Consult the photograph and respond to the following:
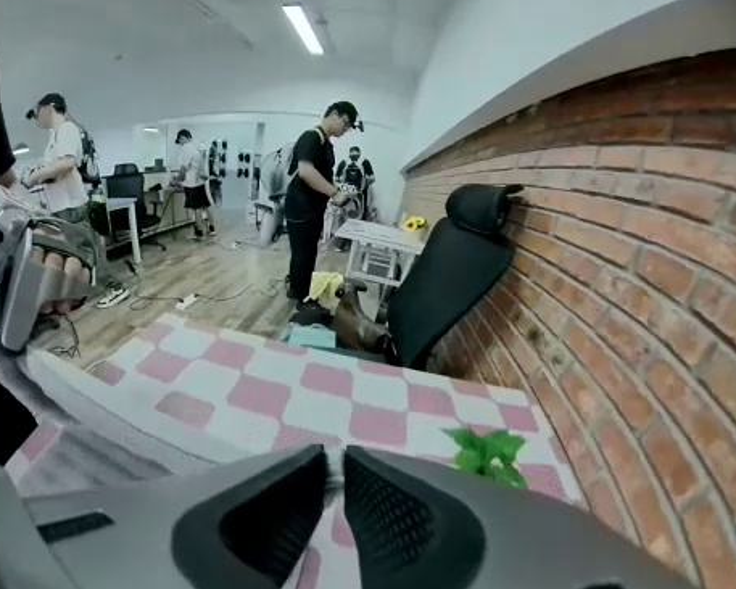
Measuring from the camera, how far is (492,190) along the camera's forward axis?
669mm

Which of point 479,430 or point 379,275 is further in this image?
point 379,275

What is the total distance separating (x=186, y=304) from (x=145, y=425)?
6.192 feet

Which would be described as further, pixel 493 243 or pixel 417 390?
pixel 493 243

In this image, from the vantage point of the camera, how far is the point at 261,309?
1854 mm

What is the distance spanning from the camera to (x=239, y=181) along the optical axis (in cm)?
423.2

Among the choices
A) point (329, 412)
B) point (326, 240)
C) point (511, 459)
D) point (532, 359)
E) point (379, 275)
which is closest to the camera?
point (511, 459)

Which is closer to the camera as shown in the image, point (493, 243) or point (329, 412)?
point (329, 412)

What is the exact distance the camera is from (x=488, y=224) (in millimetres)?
664

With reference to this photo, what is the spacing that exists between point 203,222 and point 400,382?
161.56 inches

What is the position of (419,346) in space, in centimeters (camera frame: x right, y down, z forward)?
(15.9, 15.7, 72.7)

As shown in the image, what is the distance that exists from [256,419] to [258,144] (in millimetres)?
5056

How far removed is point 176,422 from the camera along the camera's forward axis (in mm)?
227

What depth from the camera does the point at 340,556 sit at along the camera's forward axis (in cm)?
15.2

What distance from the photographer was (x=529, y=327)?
1.769 ft

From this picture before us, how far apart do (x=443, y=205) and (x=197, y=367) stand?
1.565 m

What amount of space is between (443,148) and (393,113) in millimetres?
2591

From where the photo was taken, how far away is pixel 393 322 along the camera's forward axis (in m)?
0.952

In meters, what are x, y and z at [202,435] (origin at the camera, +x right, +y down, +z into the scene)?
(-0.203, 0.169, 0.226)

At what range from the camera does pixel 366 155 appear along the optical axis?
3794 mm

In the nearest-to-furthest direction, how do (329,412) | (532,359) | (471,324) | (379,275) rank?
(329,412) < (532,359) < (471,324) < (379,275)

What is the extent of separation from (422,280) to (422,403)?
59.4cm

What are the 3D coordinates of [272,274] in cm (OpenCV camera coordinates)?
(-102.6, -23.7, 253.1)
